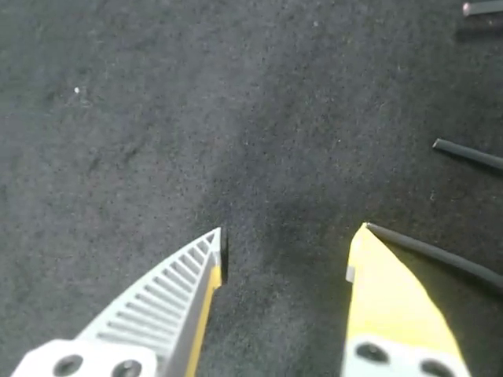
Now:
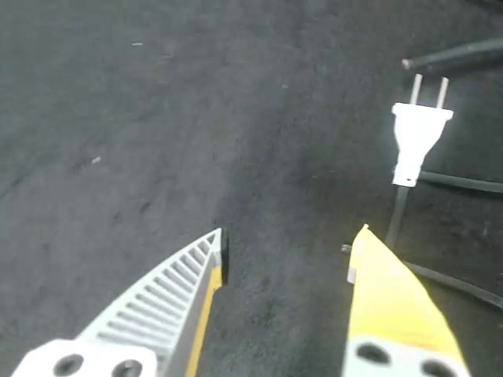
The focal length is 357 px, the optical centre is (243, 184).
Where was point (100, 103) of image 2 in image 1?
[88, 21]
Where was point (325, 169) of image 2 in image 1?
[353, 131]
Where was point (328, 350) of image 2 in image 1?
[332, 350]
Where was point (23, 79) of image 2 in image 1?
out of view
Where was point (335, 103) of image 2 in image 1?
[374, 51]
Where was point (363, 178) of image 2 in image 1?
[397, 146]
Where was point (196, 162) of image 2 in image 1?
[199, 107]
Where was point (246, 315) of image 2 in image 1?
[239, 299]
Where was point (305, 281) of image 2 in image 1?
[314, 264]
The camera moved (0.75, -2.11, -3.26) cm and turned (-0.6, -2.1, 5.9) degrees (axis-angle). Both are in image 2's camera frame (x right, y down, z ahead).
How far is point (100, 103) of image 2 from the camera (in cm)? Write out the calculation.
In image 1: (88, 21)
Lens distortion: small
Without the rotation = (88, 21) rotated by (0.6, 2.1, -5.9) degrees = (87, 35)
Shift in y = 35 - 103 = -68 px
Pixels from centre = 35 - 184 = -149 px
Depth = (focal length * move down - pixels from centre * move ahead) / shift = (357 * (-2.11) - (-149) * (-3.26)) / (-68) = (-753.27 - 485.74) / (-68) = -1239.01 / (-68) = 18.2 cm
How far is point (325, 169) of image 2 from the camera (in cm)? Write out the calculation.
In image 1: (353, 131)
Lens distortion: small
Without the rotation = (353, 131) rotated by (0.6, 2.1, -5.9) degrees = (361, 115)
Shift in y = 115 - 169 = -54 px
Pixels from centre = 115 - 184 = -69 px
Depth = (focal length * move down - pixels from centre * move ahead) / shift = (357 * (-2.11) - (-69) * (-3.26)) / (-54) = (-753.27 - 224.94) / (-54) = -978.21 / (-54) = 18.1 cm
